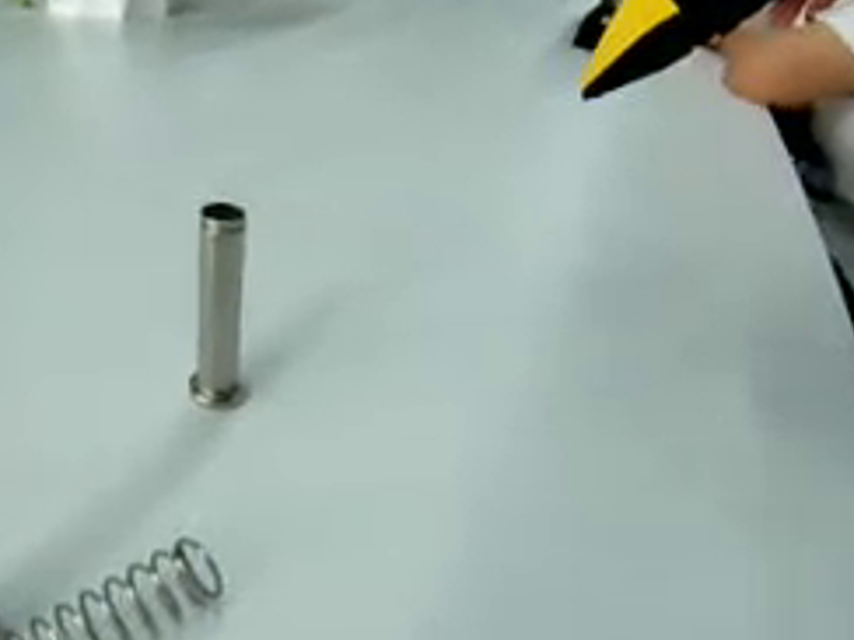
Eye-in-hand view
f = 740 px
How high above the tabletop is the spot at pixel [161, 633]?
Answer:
around 0.0 cm
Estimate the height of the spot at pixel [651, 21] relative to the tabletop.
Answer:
around 11.2 cm
